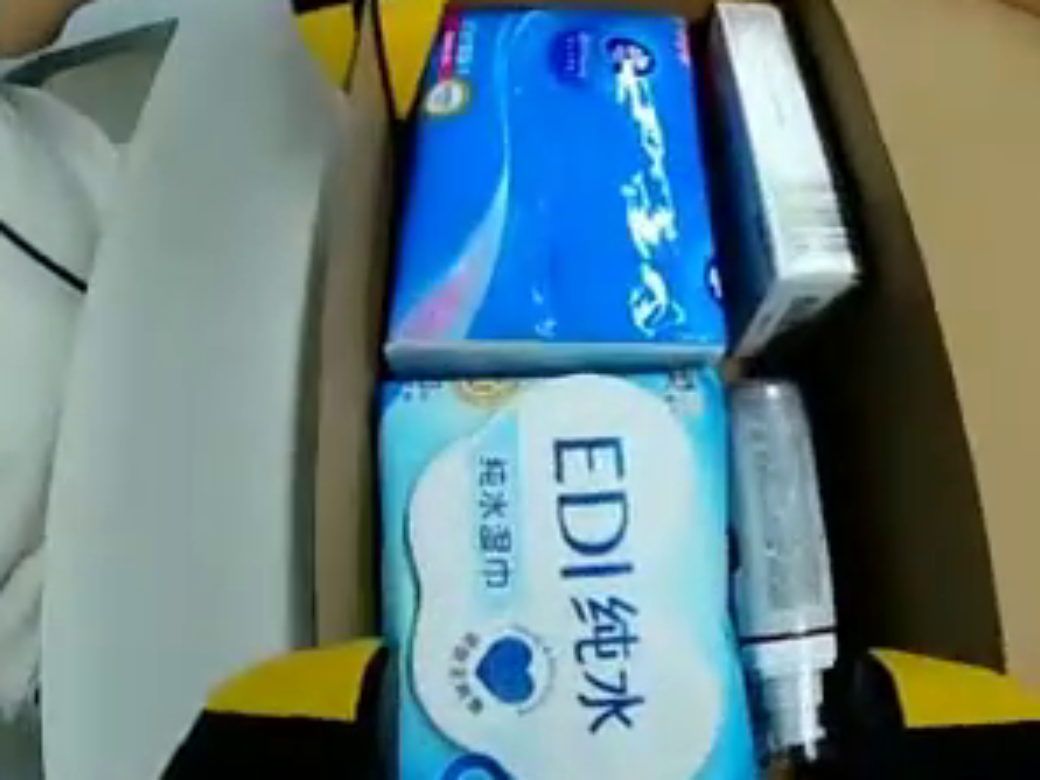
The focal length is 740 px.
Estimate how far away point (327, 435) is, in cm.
16.2
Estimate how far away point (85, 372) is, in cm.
23.3
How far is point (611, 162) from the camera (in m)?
0.22
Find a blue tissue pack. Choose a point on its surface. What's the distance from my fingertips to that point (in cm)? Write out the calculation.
Where the fingertips would meet: at (663, 628), depth ~ 12.8 cm
Blue tissue pack: at (555, 250), depth ~ 20.9 cm
Ahead = object depth - fingertip depth = 20.9 - 12.8 = 8.1 cm
Right of the fingertips ~ -2.5 cm
Down from the fingertips ~ -7.8 cm
Distance = sqrt(ahead**2 + right**2 + down**2) = sqrt(8.1**2 + (-2.5)**2 + (-7.8)**2) = 11.5 cm
